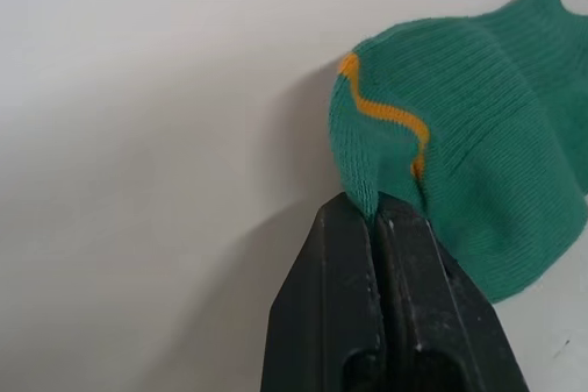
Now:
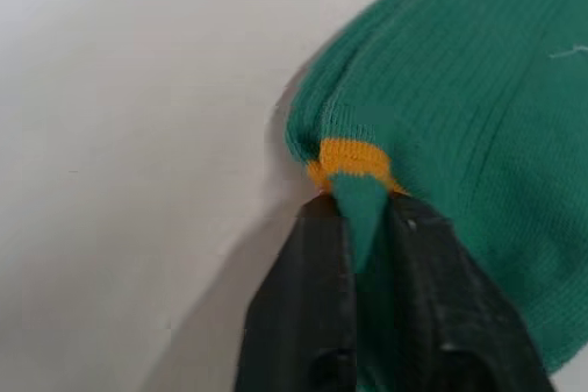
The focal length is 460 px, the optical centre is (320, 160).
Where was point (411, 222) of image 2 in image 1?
on the gripper
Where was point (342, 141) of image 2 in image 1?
moved
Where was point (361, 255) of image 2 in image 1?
moved
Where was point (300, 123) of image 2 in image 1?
moved
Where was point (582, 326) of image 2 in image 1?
moved
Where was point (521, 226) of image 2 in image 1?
moved
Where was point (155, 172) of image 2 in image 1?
out of view
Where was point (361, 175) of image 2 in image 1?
moved
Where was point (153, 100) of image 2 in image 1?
out of view
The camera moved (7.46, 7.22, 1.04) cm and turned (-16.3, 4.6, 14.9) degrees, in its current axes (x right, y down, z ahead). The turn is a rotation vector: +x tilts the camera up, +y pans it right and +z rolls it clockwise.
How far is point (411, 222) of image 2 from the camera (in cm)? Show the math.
In image 1: it moves with the camera, so can't triangulate
Depth ~ 7.6 cm
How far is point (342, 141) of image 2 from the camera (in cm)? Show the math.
In image 1: it moved, so can't triangulate
Depth ~ 9.5 cm
